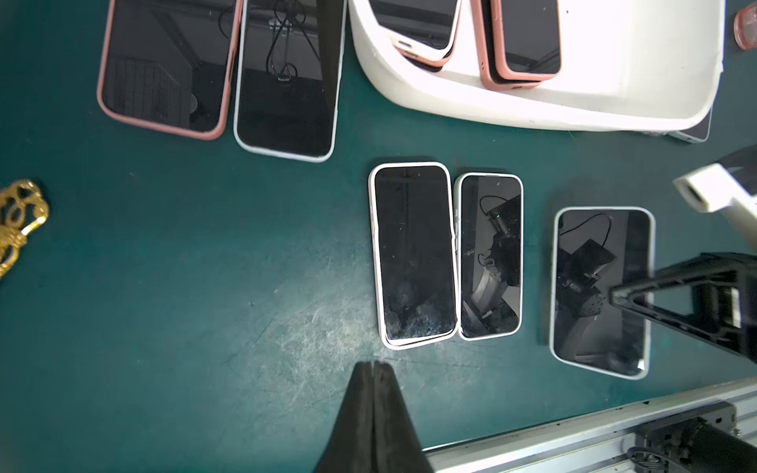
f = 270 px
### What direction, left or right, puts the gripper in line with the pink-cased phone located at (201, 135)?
left

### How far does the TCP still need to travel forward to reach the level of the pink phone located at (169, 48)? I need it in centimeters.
roughly 15.7 cm

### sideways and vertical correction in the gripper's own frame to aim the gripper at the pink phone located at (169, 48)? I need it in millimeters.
left 144 mm / up 110 mm

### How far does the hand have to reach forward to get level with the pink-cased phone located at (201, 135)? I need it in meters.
roughly 0.136 m

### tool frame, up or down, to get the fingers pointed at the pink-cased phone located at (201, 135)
up

